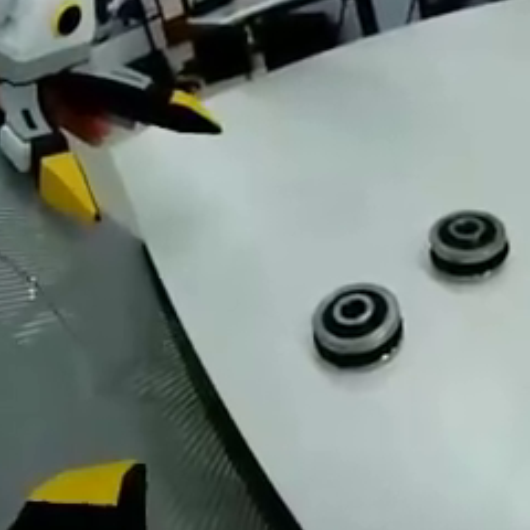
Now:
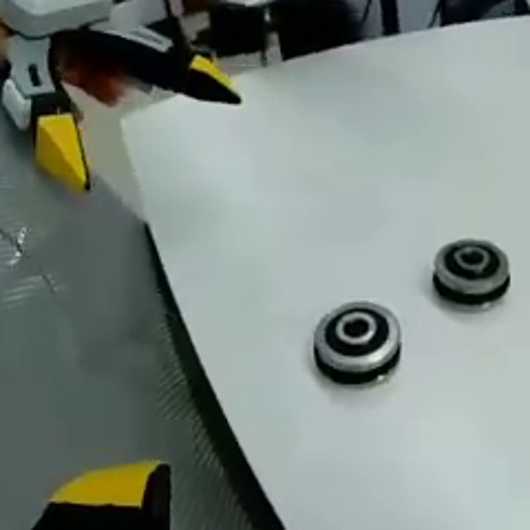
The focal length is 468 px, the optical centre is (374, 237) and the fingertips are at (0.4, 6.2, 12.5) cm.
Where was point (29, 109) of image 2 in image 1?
[29, 152]
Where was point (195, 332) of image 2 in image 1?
[194, 335]
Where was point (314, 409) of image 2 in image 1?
[316, 394]
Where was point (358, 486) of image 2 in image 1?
[369, 471]
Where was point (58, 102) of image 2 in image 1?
[57, 143]
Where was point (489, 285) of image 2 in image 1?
[487, 253]
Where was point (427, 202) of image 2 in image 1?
[417, 183]
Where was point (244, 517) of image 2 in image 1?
[265, 528]
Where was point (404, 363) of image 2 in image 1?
[407, 340]
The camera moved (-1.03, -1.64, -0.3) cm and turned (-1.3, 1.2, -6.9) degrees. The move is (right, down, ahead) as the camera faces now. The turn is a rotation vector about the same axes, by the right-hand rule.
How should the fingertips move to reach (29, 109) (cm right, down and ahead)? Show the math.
In image 1: (29, 152)
Lens distortion: too large to triangulate
Depth by eye ≈ 19.8 cm
Right of the camera ≈ -18.9 cm
Down from the camera ≈ -7.0 cm
From the fingertips = (right, down, depth) - fingertips = (-18.9, -7.0, 19.8) - (0.4, 6.2, 12.5) = (-19.3, -13.2, 7.3) cm
Between the fingers? no
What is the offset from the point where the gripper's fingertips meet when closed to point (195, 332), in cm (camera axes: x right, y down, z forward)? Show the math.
In image 1: (194, 335)
Lens distortion: noticeable, but triangulation still works here
Corrected for the turn = (194, 335) rotated by (1.3, -1.2, 6.9) degrees = (173, 302)
Parallax in y = 302 - 332 = -30 px
Pixels from centre = 302 - 237 = 65 px
Depth = (focal length * move down - pixels from centre * move ahead) / parallax = (468 * (-1.64) - 65 * (-0.3)) / (-30) = (-767.52 - (-19.5)) / (-30) = -748.02 / (-30) = 24.9 cm
Right of the camera ≈ -10.2 cm
Down from the camera ≈ 5.4 cm
From the fingertips = (right, down, depth) - fingertips = (-10.2, 5.4, 24.9) - (0.4, 6.2, 12.5) = (-10.6, -0.8, 12.4) cm
Between the fingers? no
